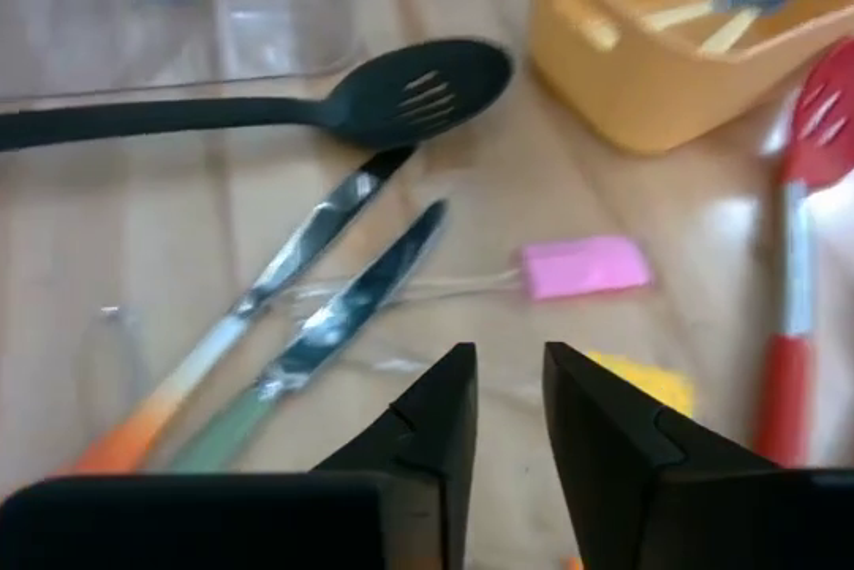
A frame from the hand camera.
[request] To place the red slotted spoon near (845, 100) at the yellow tray near (655, 92), which direction across the image would it travel, left or right?
[reply] Left.
[request] Which way in the image should the gripper move, vertically, to back off from the yellow tray near (655, 92)? Reply with up or down.
[reply] Down.
